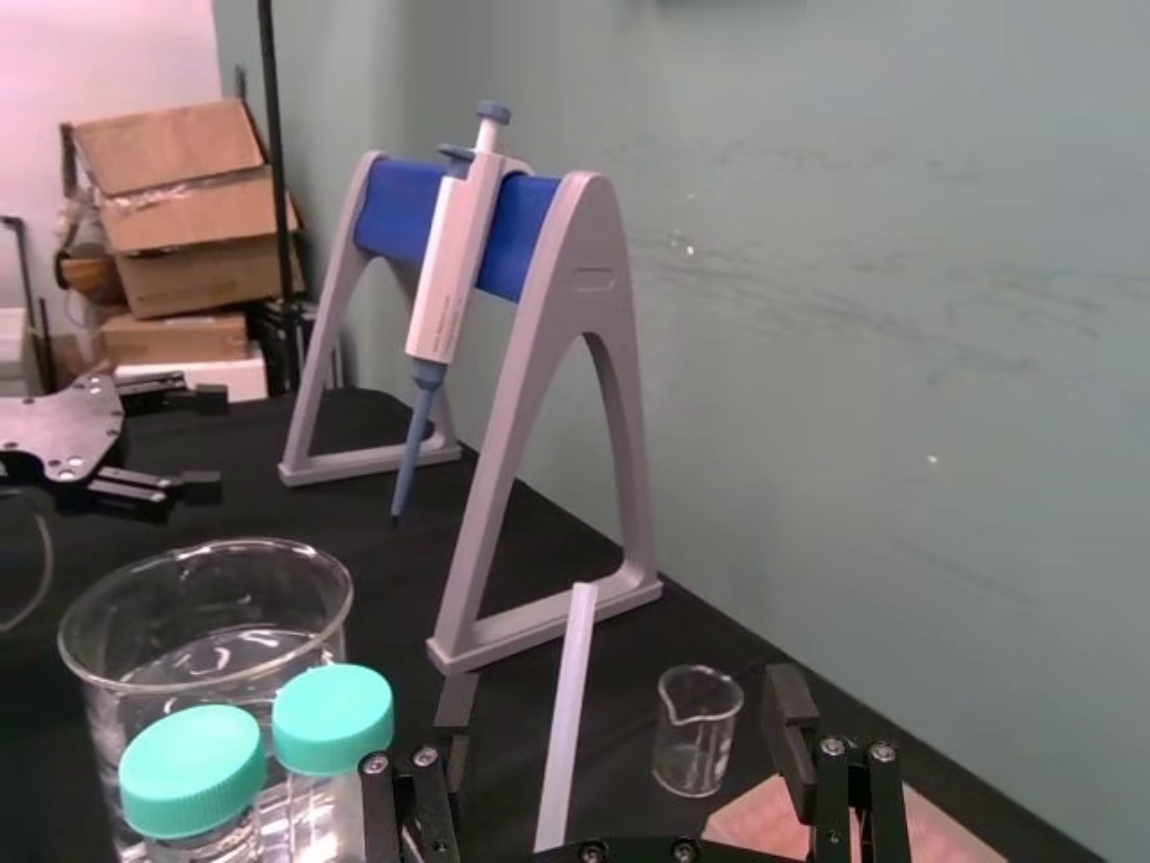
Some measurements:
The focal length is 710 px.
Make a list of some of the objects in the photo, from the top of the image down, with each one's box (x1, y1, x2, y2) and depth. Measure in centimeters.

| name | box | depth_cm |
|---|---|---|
| cardboard box | [72, 99, 280, 318] | 158.8 |
| pipette | [390, 102, 526, 527] | 38.7 |
| gray pipette stand | [280, 155, 661, 674] | 36.3 |
| cardboard box | [101, 313, 248, 367] | 159.8 |
| small glass beaker | [58, 538, 352, 859] | 28.8 |
| white plastic strip | [534, 583, 598, 852] | 17.7 |
| bottle with teal cap | [271, 663, 394, 863] | 20.1 |
| small glass beaker | [652, 665, 744, 798] | 35.3 |
| bottle with teal cap | [119, 705, 266, 863] | 17.7 |

